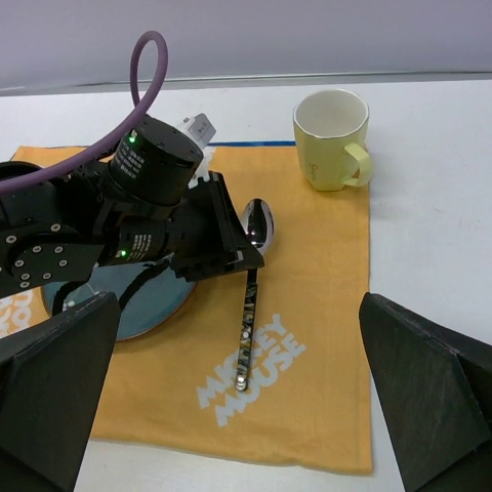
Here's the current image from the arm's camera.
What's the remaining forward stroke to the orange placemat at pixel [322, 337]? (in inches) 5.0 in
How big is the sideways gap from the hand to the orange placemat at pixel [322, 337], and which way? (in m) Right: 0.091 m
